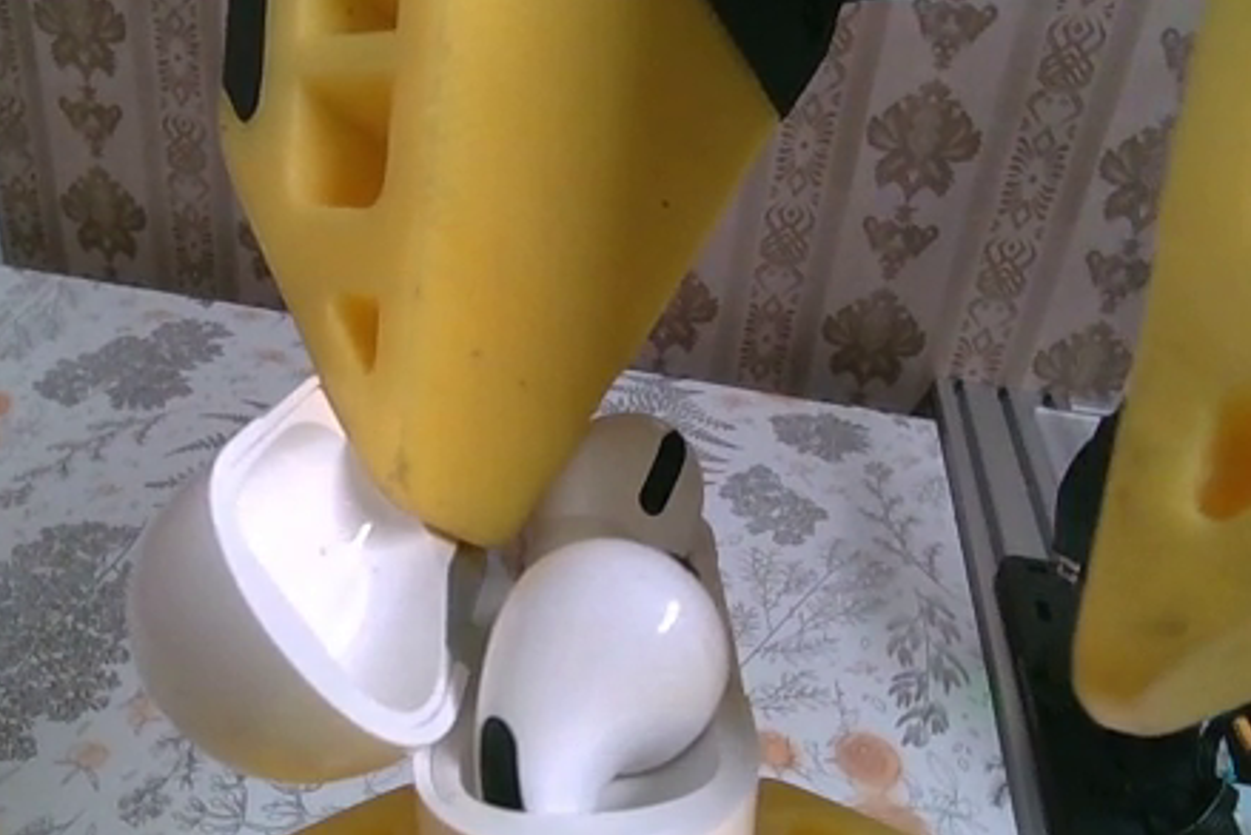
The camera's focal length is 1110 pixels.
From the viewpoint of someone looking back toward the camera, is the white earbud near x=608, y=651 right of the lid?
no
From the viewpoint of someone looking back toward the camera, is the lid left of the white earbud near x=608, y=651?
no
